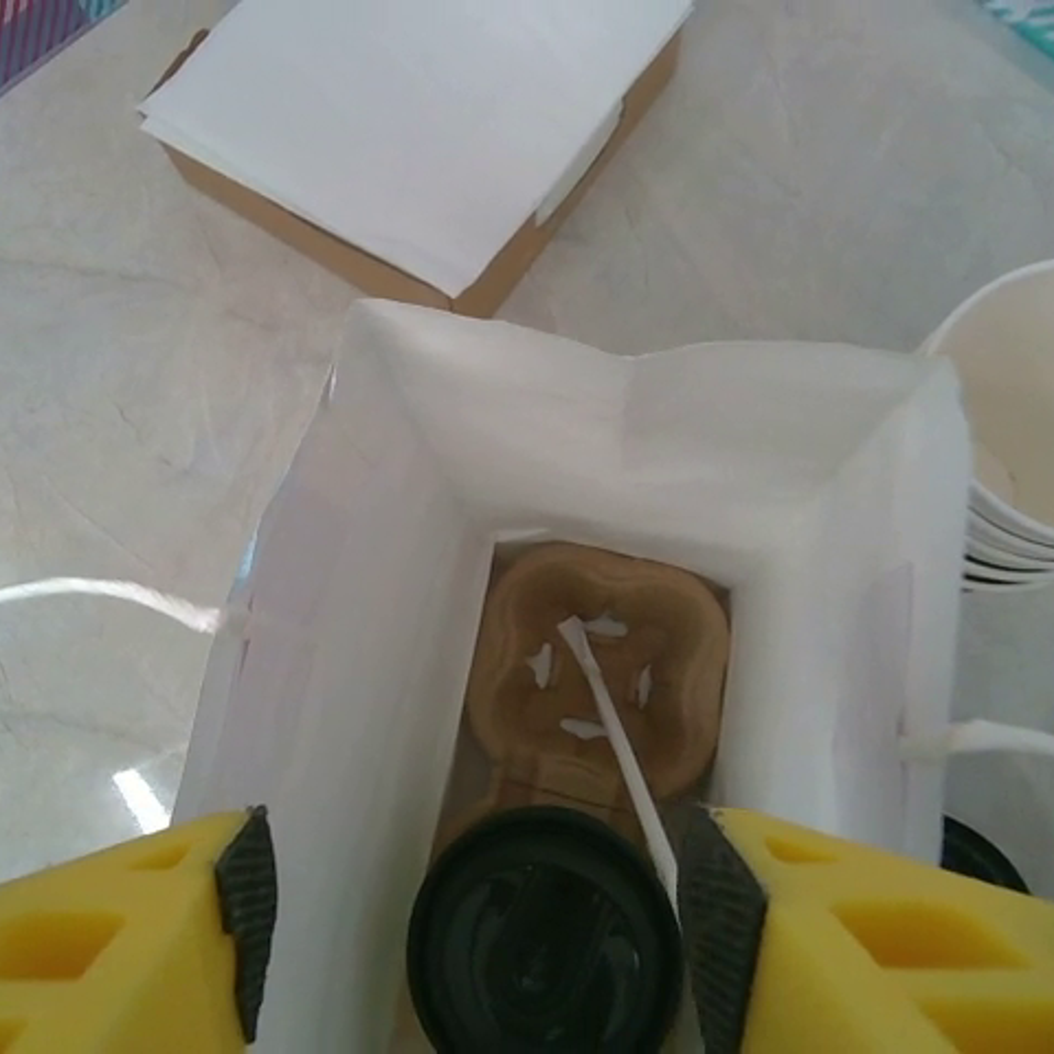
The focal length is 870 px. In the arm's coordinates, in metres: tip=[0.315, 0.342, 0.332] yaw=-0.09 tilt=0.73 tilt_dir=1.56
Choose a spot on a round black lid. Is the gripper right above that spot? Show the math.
Round black lid: at (543, 934)
Spot straight below the gripper: (520, 791)
Offset right in the image ≈ 0.008 m
Offset up in the image ≈ -0.040 m
Image right, in the arm's axes = (cos(yaw), sin(yaw)) = (cos(-0.09), sin(-0.09)) = (0.996, -0.090)
Image up, in the arm's axes = (-sin(yaw), cos(yaw)) = (0.090, 0.996)
Move = offset right × image right + offset up × image up = 0.008 × (0.996, -0.090) + (-0.040) × (0.090, 0.996) = (0.004, -0.041) m
Target = tip + move = (0.315, 0.342) + (0.004, -0.041) = (0.319, 0.301) m
Length of the move = √(0.004² + (-0.041)²) = 0.041 m
Lined up (within 0.02 m)? 0.041 ≥ 0.02, so no
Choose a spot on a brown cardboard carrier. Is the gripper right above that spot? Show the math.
Brown cardboard carrier: at (615, 626)
Spot straight below the gripper: (520, 791)
Offset right in the image ≈ 0.047 m
Offset up in the image ≈ 0.073 m
Image right, in the arm's axes = (cos(yaw), sin(yaw)) = (cos(-0.09), sin(-0.09)) = (0.996, -0.090)
Image up, in the arm's axes = (-sin(yaw), cos(yaw)) = (0.090, 0.996)
Move = offset right × image right + offset up × image up = 0.047 × (0.996, -0.090) + 0.073 × (0.090, 0.996) = (0.053, 0.068) m
Target = tip + move = (0.315, 0.342) + (0.053, 0.068) = (0.368, 0.410) m
Length of the move = √(0.053² + 0.068²) = 0.086 m
Lined up (within 0.02 m)? 0.086 ≥ 0.02, so no
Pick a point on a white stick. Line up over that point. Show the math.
White stick: at (615, 736)
Spot straight below the gripper: (520, 791)
Offset right in the image ≈ 0.043 m
Offset up in the image ≈ 0.024 m
Image right, in the arm's axes = (cos(yaw), sin(yaw)) = (cos(-0.09), sin(-0.09)) = (0.996, -0.090)
Image up, in the arm's axes = (-sin(yaw), cos(yaw)) = (0.090, 0.996)
Move = offset right × image right + offset up × image up = 0.043 × (0.996, -0.090) + 0.024 × (0.090, 0.996) = (0.045, 0.020) m
Target = tip + move = (0.315, 0.342) + (0.045, 0.020) = (0.360, 0.362) m
Length of the move = √(0.045² + 0.020²) = 0.049 m
Already lined up (within 0.02 m)? 0.049 ≥ 0.02, so no
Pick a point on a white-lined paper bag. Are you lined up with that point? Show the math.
White-lined paper bag: at (429, 440)
Spot straight below the gripper: (520, 791)
Offset right in the image ≈ -0.020 m
Offset up in the image ≈ 0.098 m
Image right, in the arm's axes = (cos(yaw), sin(yaw)) = (cos(-0.09), sin(-0.09)) = (0.996, -0.090)
Image up, in the arm's axes = (-sin(yaw), cos(yaw)) = (0.090, 0.996)
Move = offset right × image right + offset up × image up = -0.020 × (0.996, -0.090) + 0.098 × (0.090, 0.996) = (-0.011, 0.099) m
Target = tip + move = (0.315, 0.342) + (-0.011, 0.099) = (0.304, 0.441) m
Length of the move = √((-0.011)² + 0.099²) = 0.100 m
Lined up (within 0.02 m)? 0.100 ≥ 0.02, so no
